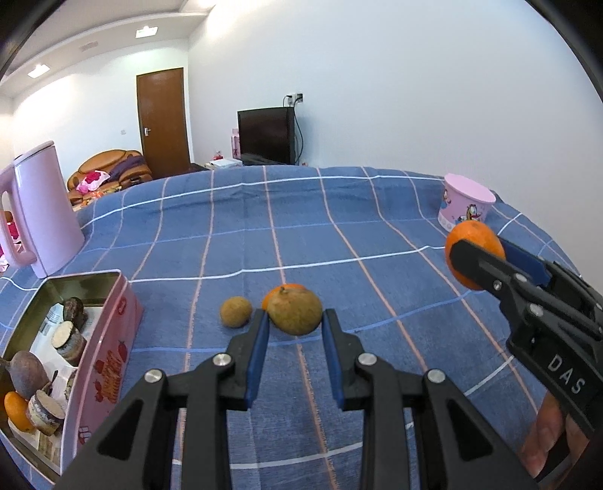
Question: From where this photo was taken, how far away is the point at <410, 77>, in millimetres?
Answer: 748

Question: Measure the straight-line distance from the point at <313, 272> to the point at <438, 320>. In millimetres, please.
Answer: 137

Question: How far into the scene is the point at <312, 91>, counting from the camera, in millimetres?
Answer: 1251

Question: Estimate depth: the point at <188, 321>. In millimetres, please.
Answer: 182

